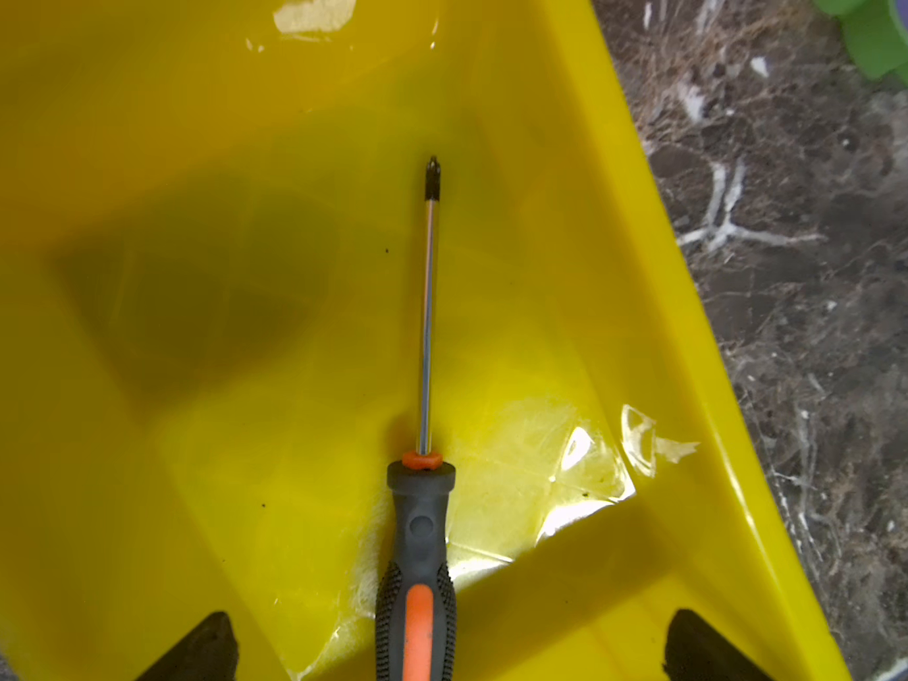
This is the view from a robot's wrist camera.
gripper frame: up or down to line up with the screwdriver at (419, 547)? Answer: down
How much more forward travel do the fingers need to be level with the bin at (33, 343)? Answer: about 0.064 m
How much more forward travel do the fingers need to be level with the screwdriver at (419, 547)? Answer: about 0.047 m
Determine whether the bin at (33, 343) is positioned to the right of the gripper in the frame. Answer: no
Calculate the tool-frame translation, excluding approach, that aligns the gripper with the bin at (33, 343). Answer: left: 0.124 m; up: 0.038 m
